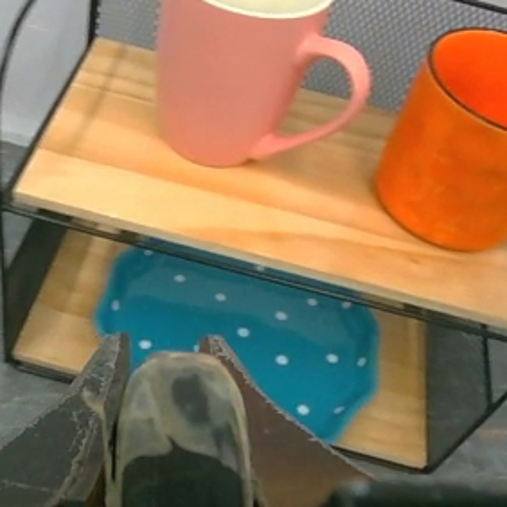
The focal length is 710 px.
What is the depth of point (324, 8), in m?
0.320
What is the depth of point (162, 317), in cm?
49.8
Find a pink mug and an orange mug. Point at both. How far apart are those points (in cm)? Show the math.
Pink mug: pixel (232, 45), depth ≈ 32.4 cm
Orange mug: pixel (484, 135), depth ≈ 31.7 cm
Gap across the image ≈ 12.1 cm
Depth gap = 32.4 - 31.7 = 0.7 cm
Straight-line distance = √(gap across the image² + depth gap²) = √(12.1² + 0.7²) = 12.1 cm
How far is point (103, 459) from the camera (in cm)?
8.5
